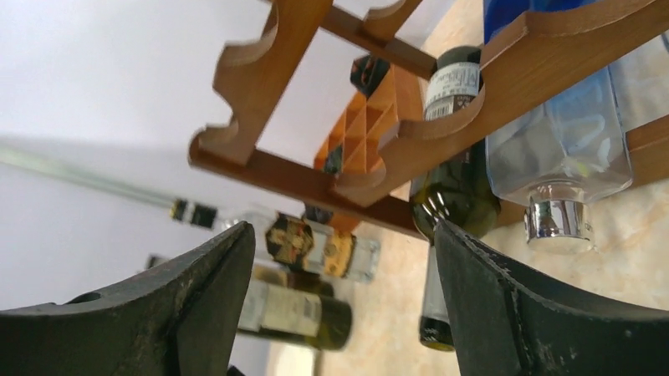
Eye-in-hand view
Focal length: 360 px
(1) how much distance between gripper fingers and the wine rack at x=579, y=38
(a) 118 mm
(b) 242 mm
(c) 495 mm
Solution: (a) 118 mm
(2) How far does the hand need to go straight ahead to be even with the bottle at x=557, y=152?
(a) 153 mm
(b) 54 mm
(c) 32 mm
(d) 91 mm
Solution: (b) 54 mm
(3) Lateral offset direction of the bottle at x=557, y=152 relative to the TCP: left or right?
(a) left
(b) right
Solution: (b) right
